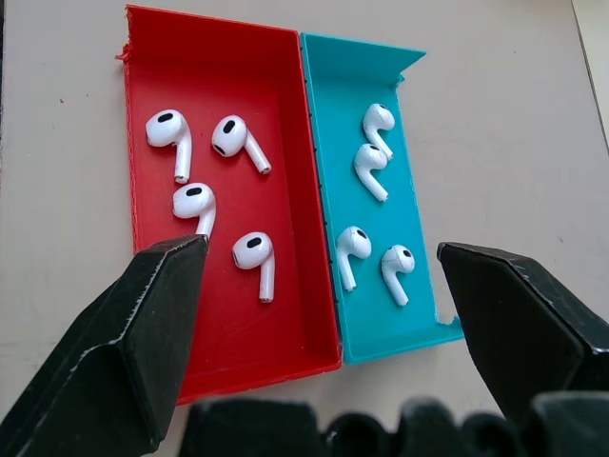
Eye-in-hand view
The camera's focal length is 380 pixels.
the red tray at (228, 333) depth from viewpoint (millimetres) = 160
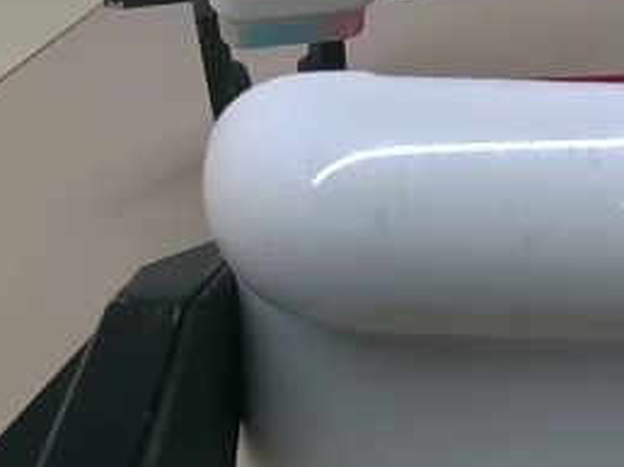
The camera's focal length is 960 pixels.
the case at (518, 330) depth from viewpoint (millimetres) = 78
